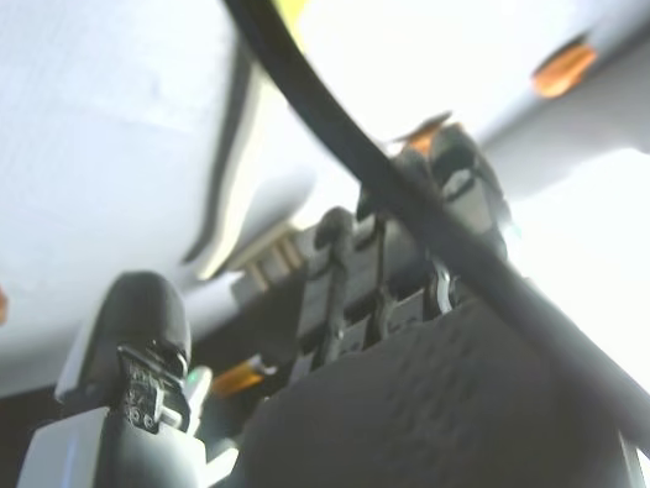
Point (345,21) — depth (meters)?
0.219 meters
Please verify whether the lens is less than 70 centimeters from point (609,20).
Yep
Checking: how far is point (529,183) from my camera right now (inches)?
18.6 inches
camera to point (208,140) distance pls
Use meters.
0.265 meters
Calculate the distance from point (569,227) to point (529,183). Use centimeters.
6.8 centimeters
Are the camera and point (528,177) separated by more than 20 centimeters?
Yep
